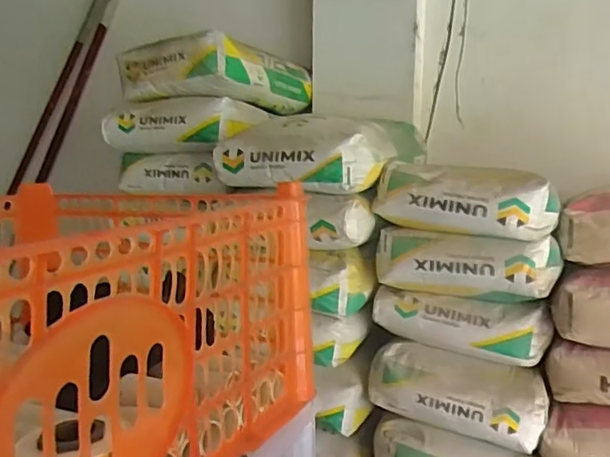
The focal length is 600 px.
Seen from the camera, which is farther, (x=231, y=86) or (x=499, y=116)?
(x=499, y=116)

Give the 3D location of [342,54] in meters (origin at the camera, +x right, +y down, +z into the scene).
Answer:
(0.110, -0.511, 1.748)

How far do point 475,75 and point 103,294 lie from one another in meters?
1.608

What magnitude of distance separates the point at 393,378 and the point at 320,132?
21.15 inches

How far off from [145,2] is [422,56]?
3.562 ft

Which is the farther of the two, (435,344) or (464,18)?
(464,18)

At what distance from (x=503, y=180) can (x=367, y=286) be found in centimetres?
35.9

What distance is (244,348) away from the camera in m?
0.357

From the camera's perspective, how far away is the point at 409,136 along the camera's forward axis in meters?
1.566

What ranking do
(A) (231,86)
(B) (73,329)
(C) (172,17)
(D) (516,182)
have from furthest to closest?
(C) (172,17), (A) (231,86), (D) (516,182), (B) (73,329)

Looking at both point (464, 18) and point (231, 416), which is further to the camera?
point (464, 18)

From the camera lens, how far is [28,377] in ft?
0.694

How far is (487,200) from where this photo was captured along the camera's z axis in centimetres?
116.5

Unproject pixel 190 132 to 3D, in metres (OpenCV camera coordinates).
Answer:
(-0.285, -0.237, 1.472)

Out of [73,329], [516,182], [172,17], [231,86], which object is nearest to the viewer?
[73,329]

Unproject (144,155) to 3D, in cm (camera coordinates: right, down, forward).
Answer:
(-41.6, -18.9, 153.3)

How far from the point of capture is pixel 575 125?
1.651 meters

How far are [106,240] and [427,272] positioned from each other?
1.052 meters

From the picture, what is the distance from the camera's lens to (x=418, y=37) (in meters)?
1.669

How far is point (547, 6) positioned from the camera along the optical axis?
1579 millimetres

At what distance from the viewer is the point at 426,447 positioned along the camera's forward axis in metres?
1.221

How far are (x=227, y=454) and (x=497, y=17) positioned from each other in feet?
5.133

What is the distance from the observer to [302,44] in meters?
1.936
